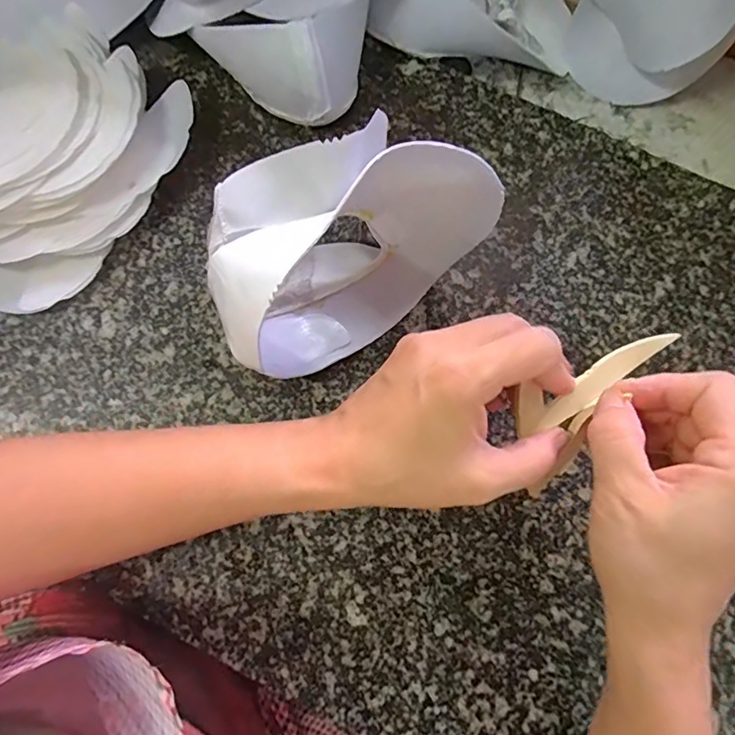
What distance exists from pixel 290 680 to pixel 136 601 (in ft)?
0.302

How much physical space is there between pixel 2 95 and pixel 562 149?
351mm

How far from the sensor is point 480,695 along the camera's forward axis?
0.262 m

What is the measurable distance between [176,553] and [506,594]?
18.1 cm

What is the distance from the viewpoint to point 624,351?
227mm

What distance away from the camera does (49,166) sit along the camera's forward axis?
28.2cm

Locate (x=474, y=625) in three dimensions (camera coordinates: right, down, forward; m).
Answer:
(0.057, 0.138, 0.270)

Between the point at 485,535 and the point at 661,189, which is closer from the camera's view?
the point at 485,535

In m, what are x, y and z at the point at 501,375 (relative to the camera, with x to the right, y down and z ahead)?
(0.051, 0.003, 0.193)

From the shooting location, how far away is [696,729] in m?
0.184

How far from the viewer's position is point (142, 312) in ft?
1.003

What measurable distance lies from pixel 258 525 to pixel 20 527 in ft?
0.380

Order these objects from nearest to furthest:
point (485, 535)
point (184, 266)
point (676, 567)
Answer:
point (676, 567) < point (485, 535) < point (184, 266)

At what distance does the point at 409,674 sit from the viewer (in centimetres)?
26.5

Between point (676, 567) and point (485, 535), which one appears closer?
point (676, 567)

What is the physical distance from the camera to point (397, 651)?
0.877ft

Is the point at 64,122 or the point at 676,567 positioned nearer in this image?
the point at 676,567

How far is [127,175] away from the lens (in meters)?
0.297

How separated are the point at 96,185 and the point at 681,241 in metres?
0.353

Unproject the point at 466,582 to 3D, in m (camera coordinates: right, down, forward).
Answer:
(0.054, 0.117, 0.275)

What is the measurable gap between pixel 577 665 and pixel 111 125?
390 millimetres

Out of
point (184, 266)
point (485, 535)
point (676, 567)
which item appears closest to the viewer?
point (676, 567)

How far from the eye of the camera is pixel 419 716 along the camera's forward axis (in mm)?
261
